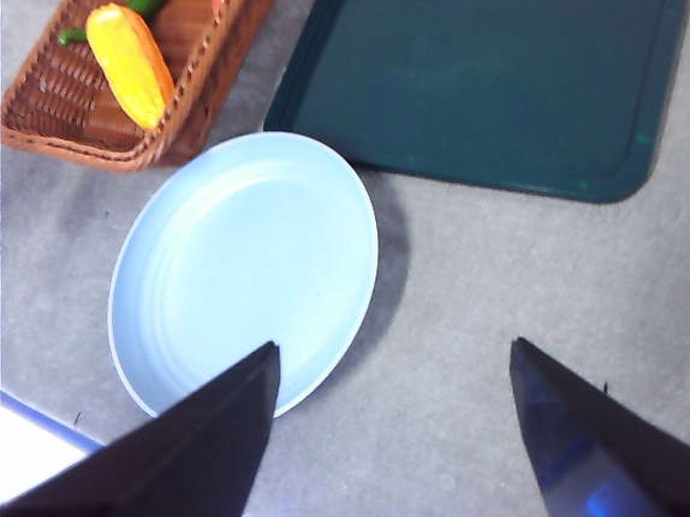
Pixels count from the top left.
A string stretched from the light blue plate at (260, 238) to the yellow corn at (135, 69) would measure 17 cm.
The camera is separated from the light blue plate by 38 cm.
